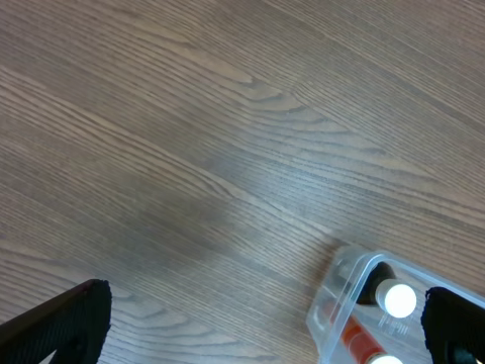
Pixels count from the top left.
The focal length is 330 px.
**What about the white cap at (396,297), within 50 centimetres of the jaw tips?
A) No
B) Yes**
B)

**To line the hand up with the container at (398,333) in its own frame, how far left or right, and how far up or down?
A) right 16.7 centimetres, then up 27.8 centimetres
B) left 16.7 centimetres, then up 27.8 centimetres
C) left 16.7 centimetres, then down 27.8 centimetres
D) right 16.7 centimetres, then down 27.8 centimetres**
D)

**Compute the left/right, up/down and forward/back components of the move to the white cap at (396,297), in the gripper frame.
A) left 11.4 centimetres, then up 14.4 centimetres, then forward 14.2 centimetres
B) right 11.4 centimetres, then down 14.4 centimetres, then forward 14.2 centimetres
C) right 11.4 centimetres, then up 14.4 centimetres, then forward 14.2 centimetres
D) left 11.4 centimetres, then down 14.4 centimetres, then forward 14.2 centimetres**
B)

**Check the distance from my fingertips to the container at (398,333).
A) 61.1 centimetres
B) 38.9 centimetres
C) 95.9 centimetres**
B)

